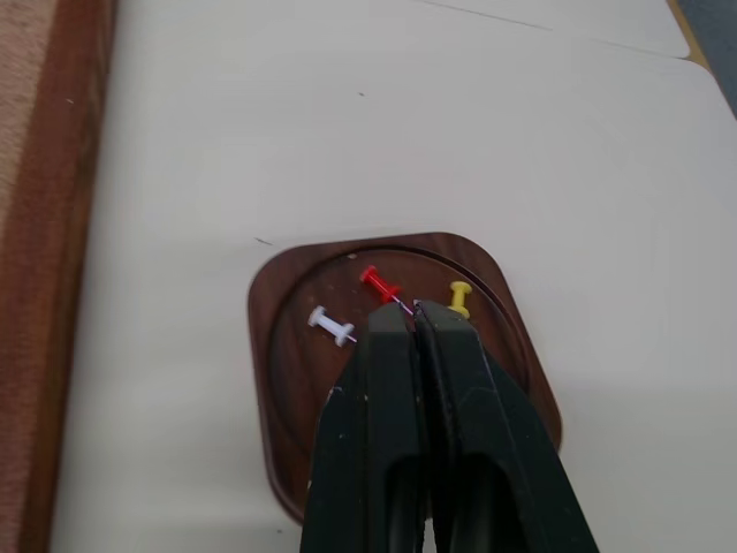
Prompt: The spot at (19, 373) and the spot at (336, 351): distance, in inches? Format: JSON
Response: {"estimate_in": 3.3}

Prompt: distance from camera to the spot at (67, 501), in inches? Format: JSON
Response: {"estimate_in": 4.5}

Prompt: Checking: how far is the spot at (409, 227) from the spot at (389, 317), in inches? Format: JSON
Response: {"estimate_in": 4.1}

